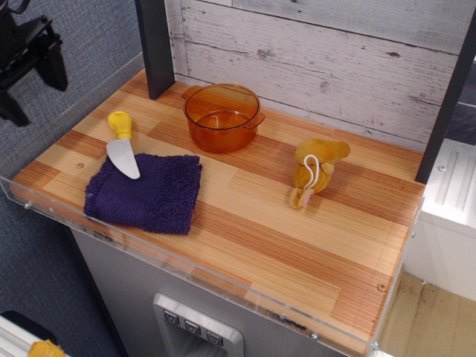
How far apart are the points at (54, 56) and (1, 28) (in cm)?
5.9
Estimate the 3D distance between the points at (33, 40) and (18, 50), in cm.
1.8
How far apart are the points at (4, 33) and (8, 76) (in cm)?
4.1
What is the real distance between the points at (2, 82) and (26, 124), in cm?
4.5
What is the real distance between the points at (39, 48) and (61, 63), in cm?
2.3
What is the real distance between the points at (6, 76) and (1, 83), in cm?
0.9
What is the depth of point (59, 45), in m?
0.426
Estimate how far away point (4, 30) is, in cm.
36.3
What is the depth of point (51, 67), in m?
0.421
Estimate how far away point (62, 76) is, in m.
0.434
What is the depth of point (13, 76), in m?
0.395
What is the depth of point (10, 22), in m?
0.365
